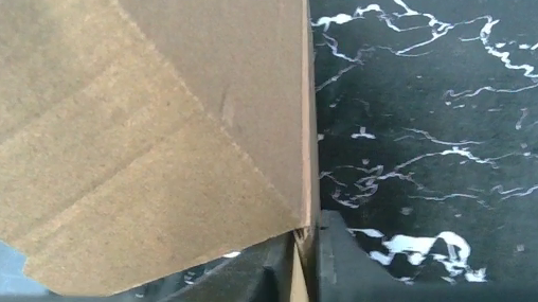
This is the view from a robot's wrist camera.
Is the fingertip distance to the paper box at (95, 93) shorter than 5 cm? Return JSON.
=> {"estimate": false}
